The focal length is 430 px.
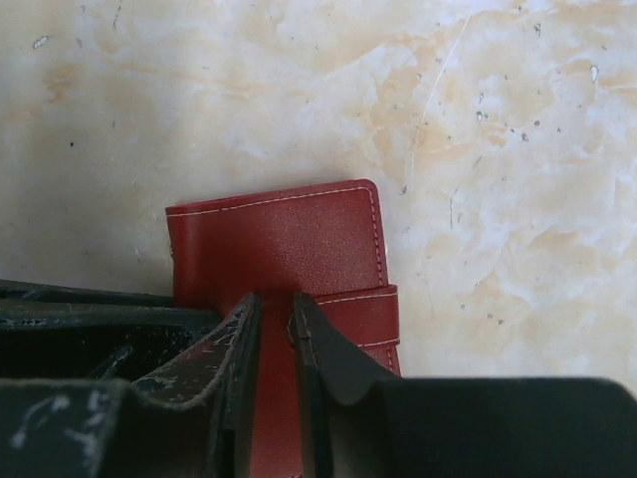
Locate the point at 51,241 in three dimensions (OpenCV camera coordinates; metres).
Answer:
(-0.098, 0.001, 0.150)

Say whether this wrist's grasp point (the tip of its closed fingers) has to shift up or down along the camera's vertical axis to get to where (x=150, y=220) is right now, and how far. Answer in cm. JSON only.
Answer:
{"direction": "up", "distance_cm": 2.8}

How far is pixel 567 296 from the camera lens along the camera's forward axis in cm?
18.8

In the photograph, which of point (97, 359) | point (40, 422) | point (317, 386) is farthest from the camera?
point (97, 359)

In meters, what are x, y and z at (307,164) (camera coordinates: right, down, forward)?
(-0.005, -0.028, 0.165)

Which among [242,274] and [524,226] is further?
[524,226]

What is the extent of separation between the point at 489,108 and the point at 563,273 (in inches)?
2.99

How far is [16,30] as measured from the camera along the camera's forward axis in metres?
0.14

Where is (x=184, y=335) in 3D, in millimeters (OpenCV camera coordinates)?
(-43, 31, 136)

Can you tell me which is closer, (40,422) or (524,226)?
(40,422)

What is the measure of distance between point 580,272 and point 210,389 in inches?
6.94

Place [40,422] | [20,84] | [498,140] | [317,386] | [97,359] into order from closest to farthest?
[40,422] < [317,386] < [97,359] < [20,84] < [498,140]

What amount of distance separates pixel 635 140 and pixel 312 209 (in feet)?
0.47

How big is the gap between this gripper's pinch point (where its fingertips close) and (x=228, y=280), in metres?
0.02

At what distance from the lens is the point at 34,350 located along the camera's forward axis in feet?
0.32

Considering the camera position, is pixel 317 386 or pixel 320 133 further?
pixel 320 133

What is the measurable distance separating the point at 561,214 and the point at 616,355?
68 millimetres

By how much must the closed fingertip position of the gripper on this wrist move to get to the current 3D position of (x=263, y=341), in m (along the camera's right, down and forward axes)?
(-0.006, 0.016, 0.009)

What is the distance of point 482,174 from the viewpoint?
0.18 meters

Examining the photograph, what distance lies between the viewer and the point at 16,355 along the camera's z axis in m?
0.10

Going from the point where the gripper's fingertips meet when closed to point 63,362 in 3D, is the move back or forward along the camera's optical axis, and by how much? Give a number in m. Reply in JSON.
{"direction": "back", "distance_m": 0.043}

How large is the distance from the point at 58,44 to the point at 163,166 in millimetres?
56

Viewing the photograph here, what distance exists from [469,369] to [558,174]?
0.291 ft

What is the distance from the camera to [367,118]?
167 mm

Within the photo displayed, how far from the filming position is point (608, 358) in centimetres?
19.4

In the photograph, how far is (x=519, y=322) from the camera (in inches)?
7.29

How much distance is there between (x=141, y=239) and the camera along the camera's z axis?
15.6 centimetres
